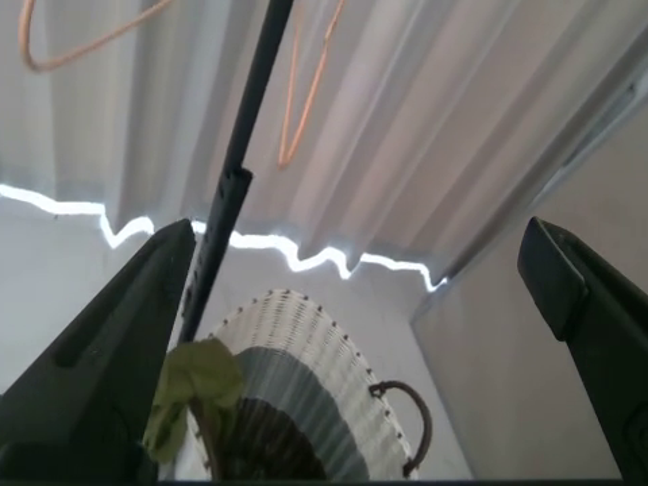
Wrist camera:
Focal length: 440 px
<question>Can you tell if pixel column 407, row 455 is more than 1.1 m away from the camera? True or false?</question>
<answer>false</answer>
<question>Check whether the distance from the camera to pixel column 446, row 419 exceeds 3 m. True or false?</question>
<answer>false</answer>
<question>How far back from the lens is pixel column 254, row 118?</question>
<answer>0.48 m</answer>
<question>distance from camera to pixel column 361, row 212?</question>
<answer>1.46 m</answer>
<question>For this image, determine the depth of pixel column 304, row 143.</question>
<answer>1.26 m</answer>
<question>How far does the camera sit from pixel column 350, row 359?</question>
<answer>0.79 m</answer>
